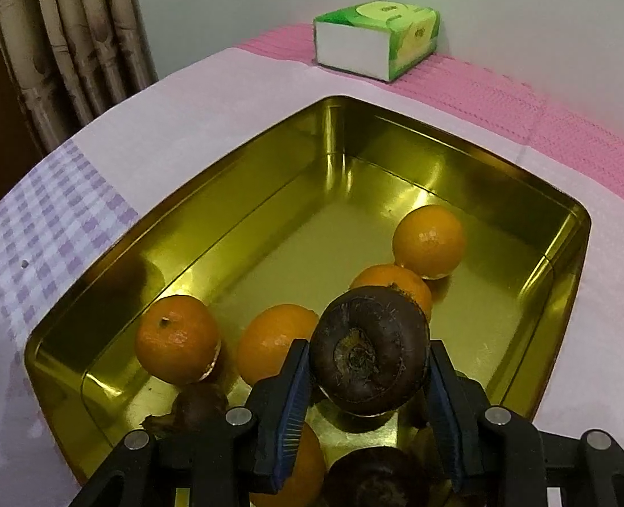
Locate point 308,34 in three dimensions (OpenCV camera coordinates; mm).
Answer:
(-16, -316, 438)

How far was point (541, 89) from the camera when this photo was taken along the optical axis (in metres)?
0.31

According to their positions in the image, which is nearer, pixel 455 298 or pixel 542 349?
pixel 542 349

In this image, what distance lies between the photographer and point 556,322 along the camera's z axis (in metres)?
0.11

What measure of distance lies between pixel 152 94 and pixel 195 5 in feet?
1.49

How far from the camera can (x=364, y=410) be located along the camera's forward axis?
0.321 feet

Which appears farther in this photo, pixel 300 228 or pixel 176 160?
pixel 176 160

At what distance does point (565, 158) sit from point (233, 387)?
30.3cm

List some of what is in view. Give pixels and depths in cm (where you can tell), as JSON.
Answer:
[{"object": "oranges", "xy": [178, 338], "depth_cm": 13.5}, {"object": "dark brown round fruit", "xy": [369, 358], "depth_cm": 10.0}, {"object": "gold tray", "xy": [557, 271]}]

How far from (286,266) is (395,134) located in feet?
0.34

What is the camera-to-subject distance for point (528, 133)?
0.26 metres

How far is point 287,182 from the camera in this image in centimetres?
22.7

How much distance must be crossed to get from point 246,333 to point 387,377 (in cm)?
6.5

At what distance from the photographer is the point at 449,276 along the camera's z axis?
0.578 feet

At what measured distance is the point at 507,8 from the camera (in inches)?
10.91

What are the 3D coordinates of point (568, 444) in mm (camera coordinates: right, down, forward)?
(60, 47, 58)

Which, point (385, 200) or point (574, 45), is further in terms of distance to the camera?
point (574, 45)

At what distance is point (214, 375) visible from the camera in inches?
6.13
